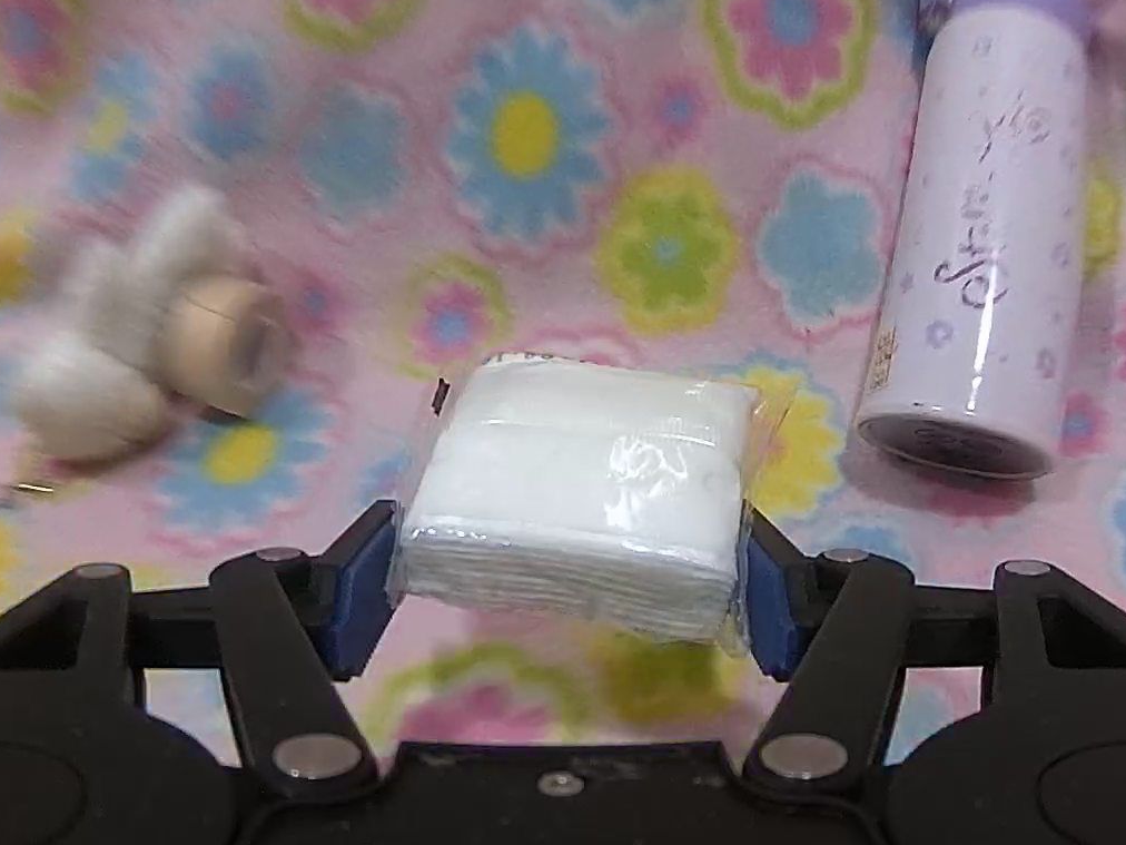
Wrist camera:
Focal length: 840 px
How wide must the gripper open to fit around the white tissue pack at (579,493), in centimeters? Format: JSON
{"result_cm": 5.1}
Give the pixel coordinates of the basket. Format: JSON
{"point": null}
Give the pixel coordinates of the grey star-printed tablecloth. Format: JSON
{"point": null}
